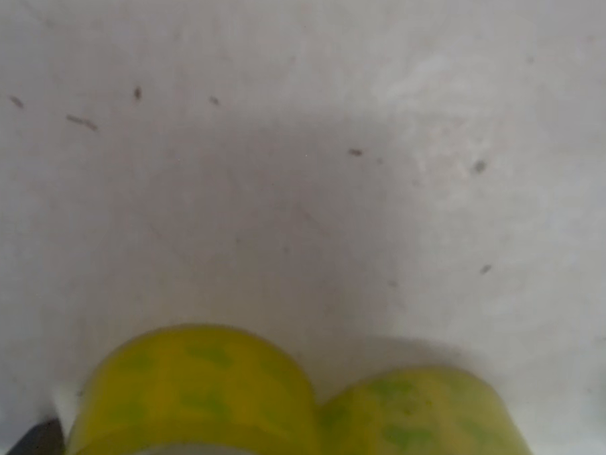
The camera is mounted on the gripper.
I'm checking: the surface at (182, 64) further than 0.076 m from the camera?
No.
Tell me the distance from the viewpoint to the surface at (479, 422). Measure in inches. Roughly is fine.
4 in.
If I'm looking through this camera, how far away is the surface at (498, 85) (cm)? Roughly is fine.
7 cm.
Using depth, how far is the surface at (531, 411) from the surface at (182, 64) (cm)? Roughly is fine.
9 cm.
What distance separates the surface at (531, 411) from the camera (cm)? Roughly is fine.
10 cm.
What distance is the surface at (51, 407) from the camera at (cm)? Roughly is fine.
9 cm.
